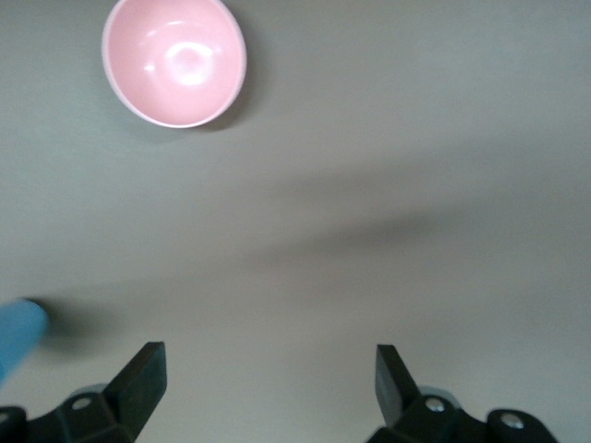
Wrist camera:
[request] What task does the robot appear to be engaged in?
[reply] The robot appears to be positioning its open, empty gripper over a tabletop, possibly to handle one of the objects there.
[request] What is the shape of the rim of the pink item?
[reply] Circular
[request] Give me the range from the camera to the pink bowl at x=174, y=60. Roughly is fine. Use a full sentence.
[reply] The estimated depth of the pink bowl at x=174, y=60 from the camera is 390 mm.
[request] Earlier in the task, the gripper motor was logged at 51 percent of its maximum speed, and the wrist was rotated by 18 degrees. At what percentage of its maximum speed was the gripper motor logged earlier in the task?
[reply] 51 percent
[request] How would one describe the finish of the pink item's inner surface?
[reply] The inner surface is smooth and glossy, with bright reflections of light.
[request] Which one is deeper in the image, the spot at x=238, y=388 or the spot at x=172, y=179? Use a full sentence.
[reply] In terms of distance to the camera, between the spot at x=172, y=179 and the spot at x=238, y=388 the larger belongs to the spot at x=238, y=388.
